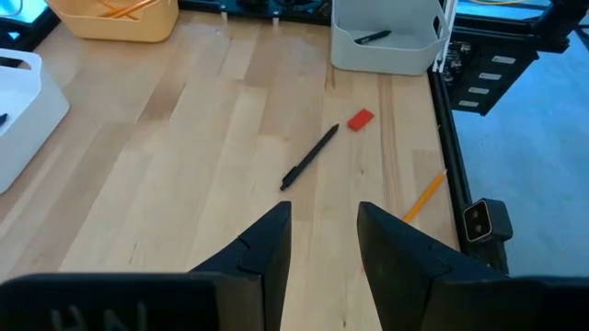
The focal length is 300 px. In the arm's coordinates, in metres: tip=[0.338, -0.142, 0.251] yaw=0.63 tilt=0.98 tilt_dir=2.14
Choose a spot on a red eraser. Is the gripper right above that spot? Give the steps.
Red eraser: pixel (359, 118)
Going straight down, the gripper lands at: (284, 327)
Offset right in the image ≈ 0.111 m
Offset up in the image ≈ 0.299 m
Image right, in the arm's axes = (cos(yaw), sin(yaw)) = (cos(0.63), sin(0.63)) = (0.808, 0.589)
Image up, in the arm's axes = (-sin(yaw), cos(yaw)) = (-0.589, 0.808)
Move = offset right × image right + offset up × image up = 0.111 × (0.808, 0.589) + 0.299 × (-0.589, 0.808) = (-0.086, 0.307) m
Goal = tip + move = (0.338, -0.142) + (-0.086, 0.307) = (0.252, 0.165) m
Length of the move = √((-0.086)² + 0.307²) = 0.319 m
Lined up (within 0.02 m)? 0.319 ≥ 0.02, so no
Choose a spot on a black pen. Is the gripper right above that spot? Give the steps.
Black pen: pixel (308, 159)
Going straight down, the gripper lands at: (284, 327)
Offset right in the image ≈ 0.027 m
Offset up in the image ≈ 0.215 m
Image right, in the arm's axes = (cos(yaw), sin(yaw)) = (cos(0.63), sin(0.63)) = (0.808, 0.589)
Image up, in the arm's axes = (-sin(yaw), cos(yaw)) = (-0.589, 0.808)
Move = offset right × image right + offset up × image up = 0.027 × (0.808, 0.589) + 0.215 × (-0.589, 0.808) = (-0.105, 0.190) m
Goal = tip + move = (0.338, -0.142) + (-0.105, 0.190) = (0.233, 0.048) m
Length of the move = √((-0.105)² + 0.190²) = 0.217 m
Lined up (within 0.02 m)? 0.217 ≥ 0.02, so no
